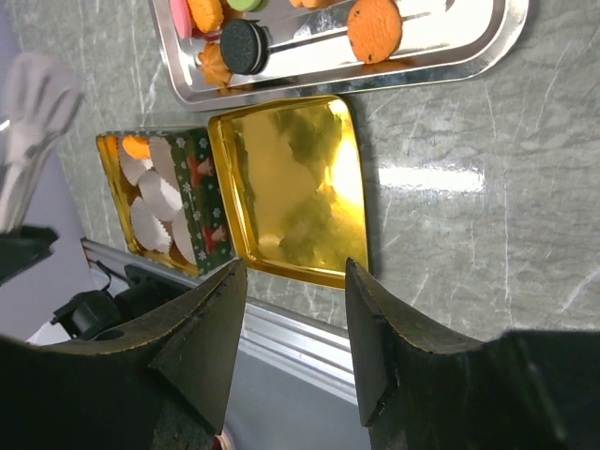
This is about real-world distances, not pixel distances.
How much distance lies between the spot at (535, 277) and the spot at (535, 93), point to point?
Around 12.3 cm.
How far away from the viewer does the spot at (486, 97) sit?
Around 23.5 cm.
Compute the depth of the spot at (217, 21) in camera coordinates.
Around 32.9 cm.
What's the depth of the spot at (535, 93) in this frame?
Around 21.9 cm.
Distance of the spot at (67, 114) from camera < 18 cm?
No.
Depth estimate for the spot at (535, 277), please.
Around 25.5 cm.
